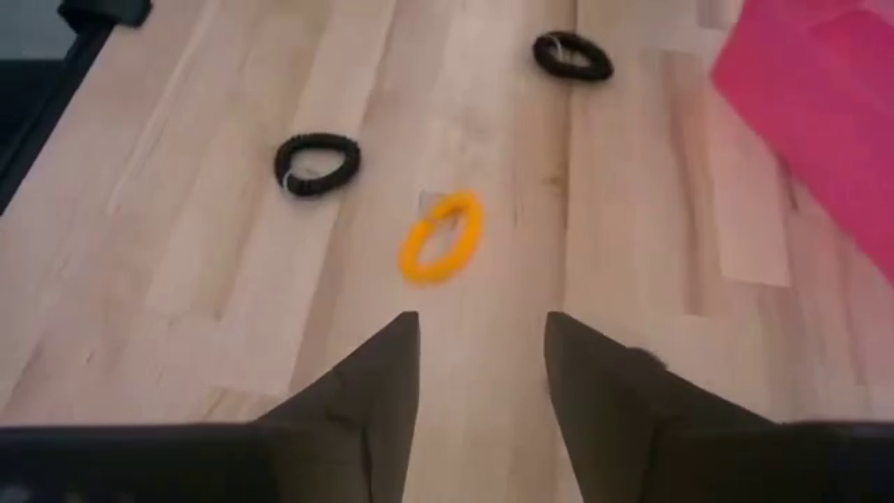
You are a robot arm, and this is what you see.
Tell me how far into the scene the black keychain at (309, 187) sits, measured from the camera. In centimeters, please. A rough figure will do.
27 cm
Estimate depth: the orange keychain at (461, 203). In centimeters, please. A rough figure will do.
28 cm
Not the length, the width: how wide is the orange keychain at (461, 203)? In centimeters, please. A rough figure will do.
4 cm
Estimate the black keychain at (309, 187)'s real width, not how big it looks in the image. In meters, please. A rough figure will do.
0.05 m
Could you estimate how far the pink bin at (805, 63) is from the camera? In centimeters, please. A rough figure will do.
26 cm
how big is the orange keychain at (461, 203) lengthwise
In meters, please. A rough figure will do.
0.06 m
